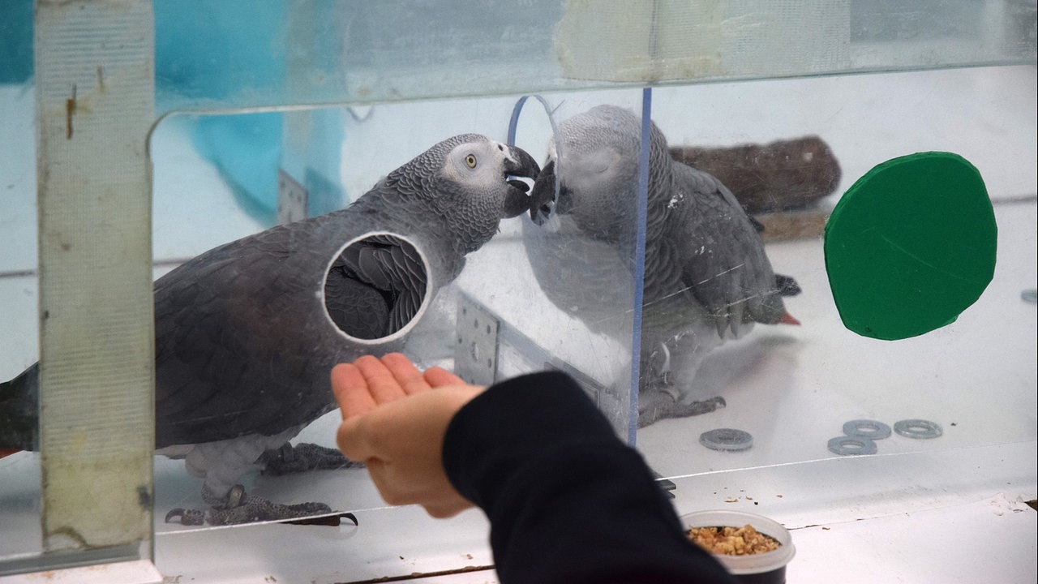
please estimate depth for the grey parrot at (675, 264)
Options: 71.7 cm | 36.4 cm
71.7 cm
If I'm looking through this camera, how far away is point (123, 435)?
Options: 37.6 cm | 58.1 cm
58.1 cm
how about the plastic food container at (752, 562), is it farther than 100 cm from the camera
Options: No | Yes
No
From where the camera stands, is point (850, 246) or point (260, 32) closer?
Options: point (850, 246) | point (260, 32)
point (260, 32)
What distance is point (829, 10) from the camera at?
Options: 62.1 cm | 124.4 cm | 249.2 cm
62.1 cm
